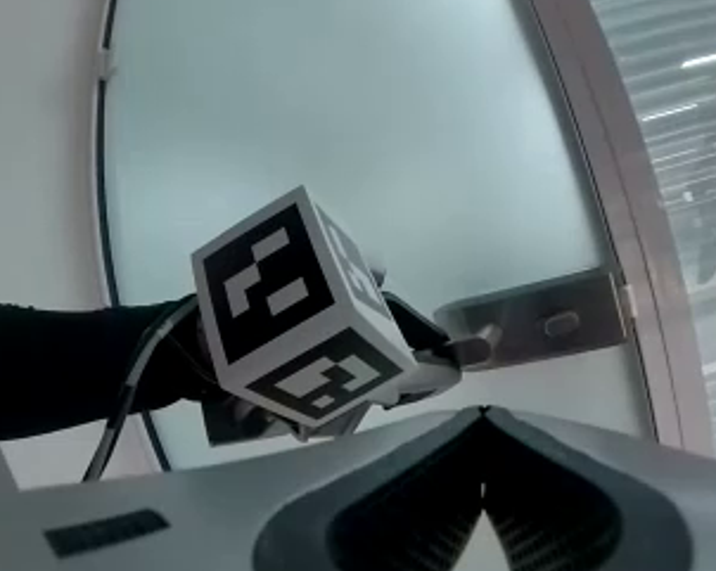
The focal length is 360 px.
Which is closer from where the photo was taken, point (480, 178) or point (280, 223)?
point (280, 223)

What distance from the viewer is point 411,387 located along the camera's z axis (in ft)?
0.839

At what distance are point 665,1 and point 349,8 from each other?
0.392m

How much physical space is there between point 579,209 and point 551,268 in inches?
2.71

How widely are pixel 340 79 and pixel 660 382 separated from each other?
508 mm

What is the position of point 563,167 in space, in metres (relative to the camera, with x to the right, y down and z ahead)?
(0.200, -0.118, 0.302)

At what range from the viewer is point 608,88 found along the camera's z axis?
253 millimetres

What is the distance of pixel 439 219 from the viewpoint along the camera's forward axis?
378 millimetres

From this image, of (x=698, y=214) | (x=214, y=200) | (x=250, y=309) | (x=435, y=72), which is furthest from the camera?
(x=214, y=200)

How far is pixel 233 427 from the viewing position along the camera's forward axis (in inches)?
9.82

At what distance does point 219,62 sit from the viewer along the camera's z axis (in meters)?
0.531

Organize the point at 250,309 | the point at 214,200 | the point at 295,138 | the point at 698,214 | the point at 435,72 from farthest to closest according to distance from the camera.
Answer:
the point at 214,200
the point at 295,138
the point at 435,72
the point at 698,214
the point at 250,309

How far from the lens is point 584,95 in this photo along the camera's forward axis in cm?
26.7

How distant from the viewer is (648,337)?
10.47 inches

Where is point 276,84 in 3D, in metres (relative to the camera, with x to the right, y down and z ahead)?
(-0.129, -0.273, 0.472)

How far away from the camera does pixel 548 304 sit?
291 millimetres

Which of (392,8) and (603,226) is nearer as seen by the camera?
(603,226)

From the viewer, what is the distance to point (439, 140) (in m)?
0.365

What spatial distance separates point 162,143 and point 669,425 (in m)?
0.850

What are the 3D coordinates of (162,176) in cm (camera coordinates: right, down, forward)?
(-35.5, -17.8, 62.7)

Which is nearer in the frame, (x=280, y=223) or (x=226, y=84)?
(x=280, y=223)

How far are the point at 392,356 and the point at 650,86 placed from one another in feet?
1.167

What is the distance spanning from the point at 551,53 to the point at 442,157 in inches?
6.51
